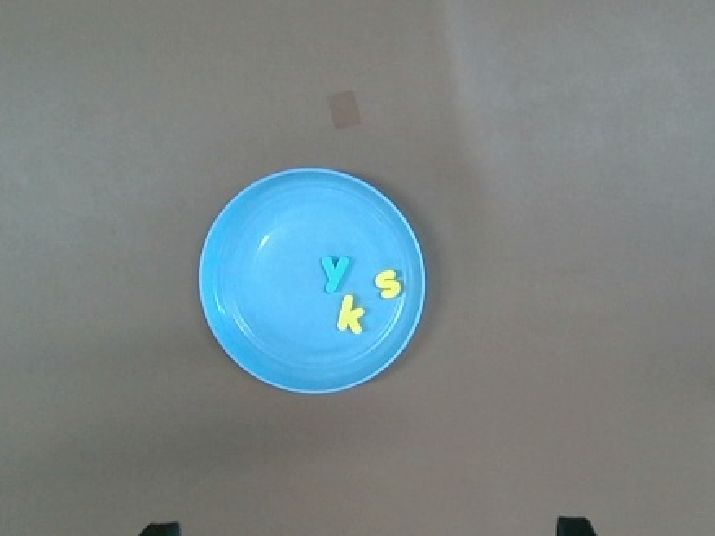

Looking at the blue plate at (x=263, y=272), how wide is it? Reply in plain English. Probably around 7.8 in.
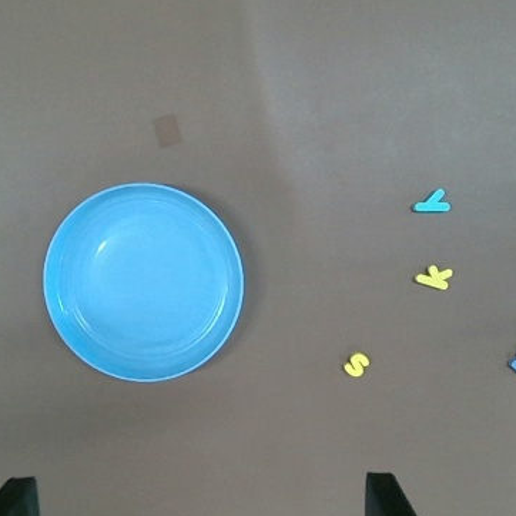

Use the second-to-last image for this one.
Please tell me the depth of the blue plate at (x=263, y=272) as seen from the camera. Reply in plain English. Maybe 22.3 in.
